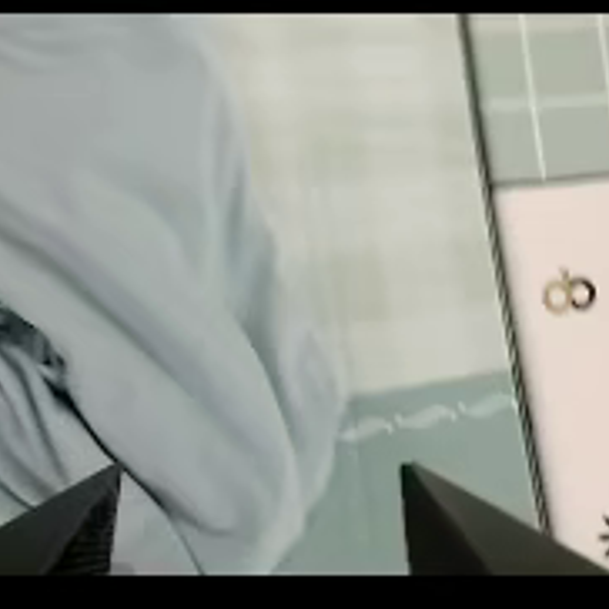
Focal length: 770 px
1. From this vantage point, how far off is pixel (500, 453)?
16.3 inches
2. What distance separates pixel (460, 376) from the camera?
16.4 inches
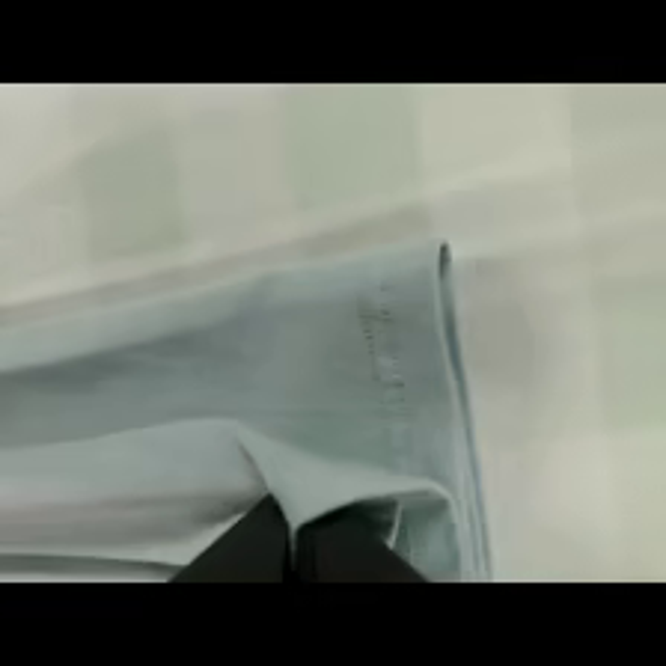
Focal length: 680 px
3. From this vantage point, how far off is pixel (328, 554)?
5.8 inches
4. What distance separates pixel (358, 203) from the camera?
8.0 inches
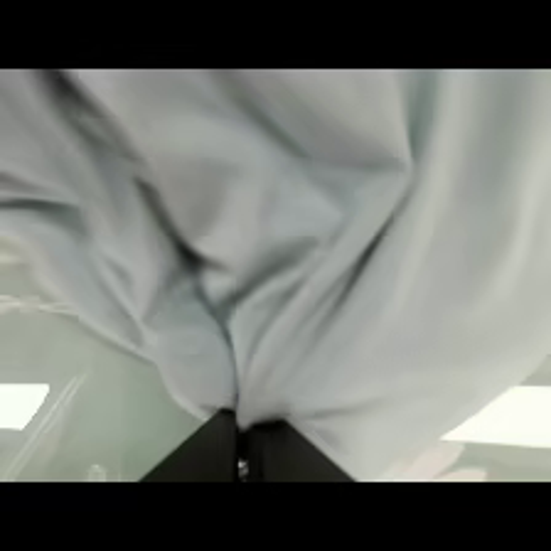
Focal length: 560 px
5. From this vantage point, how far off is pixel (92, 382)?
10.5 inches
6. What distance separates pixel (99, 375) from the camera?
10.5 inches
